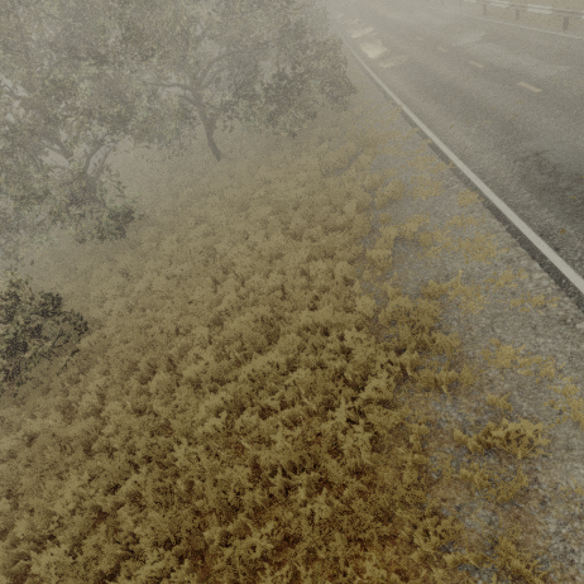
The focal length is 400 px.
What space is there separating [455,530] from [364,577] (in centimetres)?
133

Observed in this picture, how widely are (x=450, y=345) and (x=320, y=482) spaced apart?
3.36 m

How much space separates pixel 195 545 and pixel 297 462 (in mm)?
2114

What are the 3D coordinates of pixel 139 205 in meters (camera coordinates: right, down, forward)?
(-7.36, -4.07, 19.64)

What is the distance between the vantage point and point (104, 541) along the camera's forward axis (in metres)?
6.08

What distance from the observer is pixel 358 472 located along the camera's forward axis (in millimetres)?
6242

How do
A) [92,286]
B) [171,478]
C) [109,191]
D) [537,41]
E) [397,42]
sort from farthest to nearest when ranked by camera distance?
[397,42] > [109,191] > [537,41] > [92,286] > [171,478]

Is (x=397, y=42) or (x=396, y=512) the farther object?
(x=397, y=42)

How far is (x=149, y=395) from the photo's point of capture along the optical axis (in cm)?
926

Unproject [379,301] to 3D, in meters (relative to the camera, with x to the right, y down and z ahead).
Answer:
(1.94, 0.26, 9.13)

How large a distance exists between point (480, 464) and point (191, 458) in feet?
16.3

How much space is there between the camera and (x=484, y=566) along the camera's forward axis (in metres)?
4.65

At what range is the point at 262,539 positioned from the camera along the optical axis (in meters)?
5.40

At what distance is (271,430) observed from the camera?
712 centimetres

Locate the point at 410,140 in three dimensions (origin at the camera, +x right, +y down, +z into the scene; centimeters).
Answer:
(432, -549, 1569)

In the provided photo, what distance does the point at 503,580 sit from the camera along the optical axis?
4487mm

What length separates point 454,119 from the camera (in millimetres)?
15334

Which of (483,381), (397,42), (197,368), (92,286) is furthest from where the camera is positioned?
(397,42)

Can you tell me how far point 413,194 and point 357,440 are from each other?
8152 mm

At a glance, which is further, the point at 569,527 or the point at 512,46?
the point at 512,46

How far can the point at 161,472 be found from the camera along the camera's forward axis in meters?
7.19
